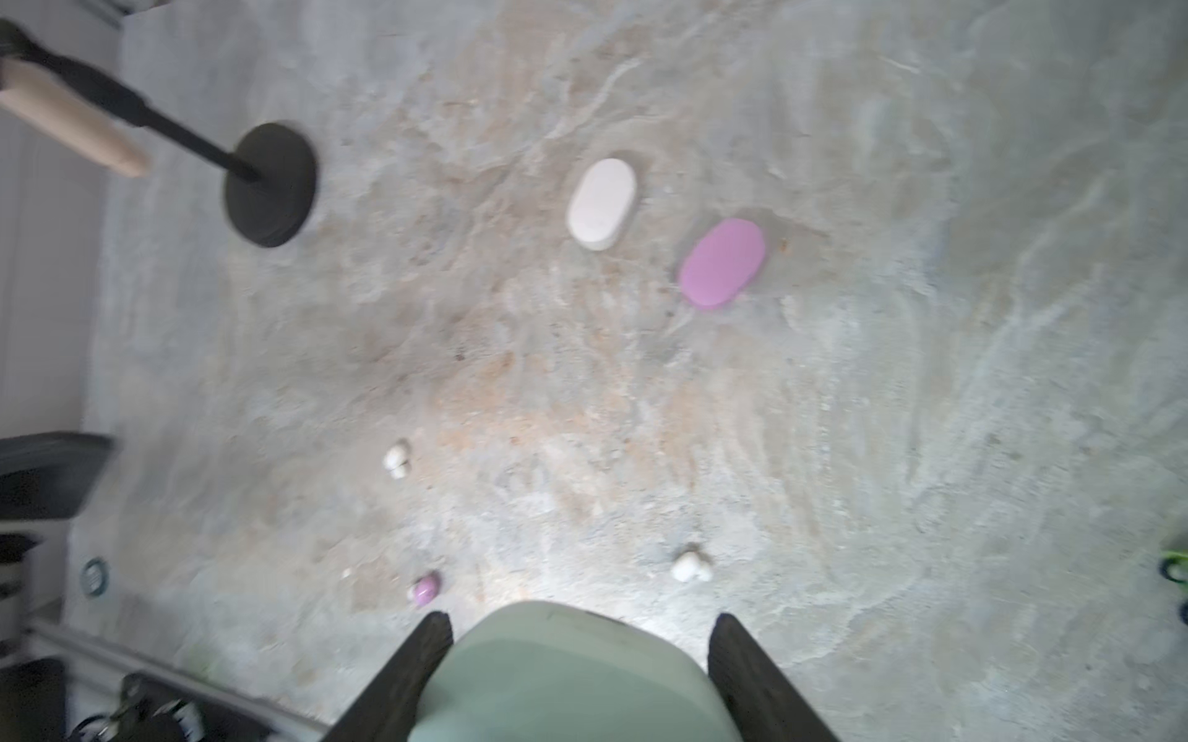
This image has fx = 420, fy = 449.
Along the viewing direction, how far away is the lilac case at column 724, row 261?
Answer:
approx. 0.278m
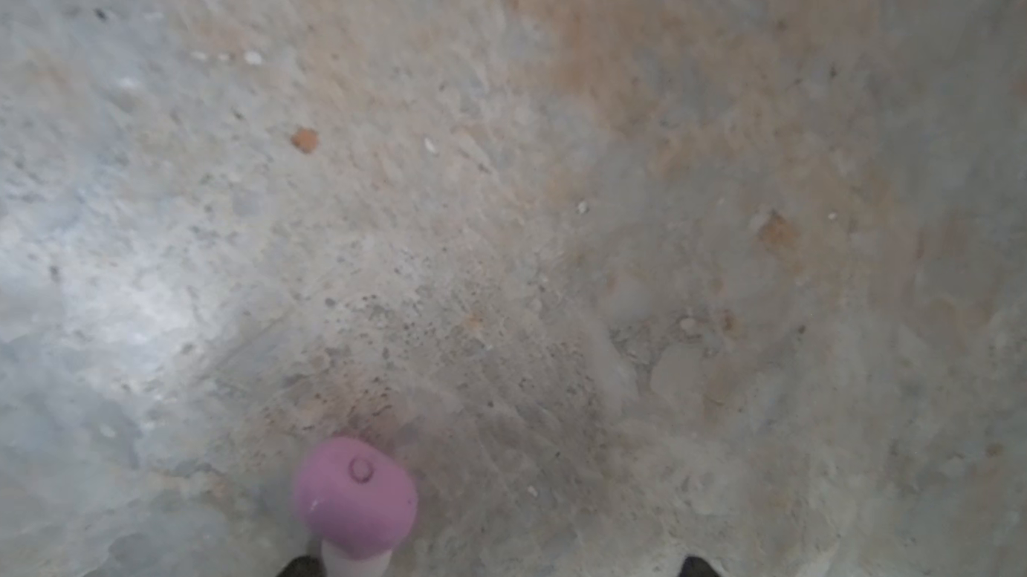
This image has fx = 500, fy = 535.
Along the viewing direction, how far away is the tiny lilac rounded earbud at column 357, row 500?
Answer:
approx. 0.086m
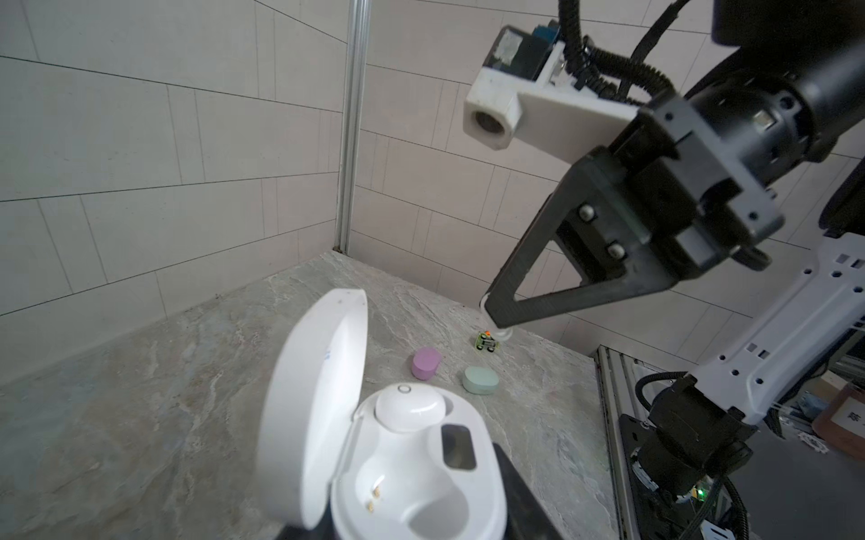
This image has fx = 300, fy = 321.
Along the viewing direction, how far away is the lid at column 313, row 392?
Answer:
approx. 0.065m
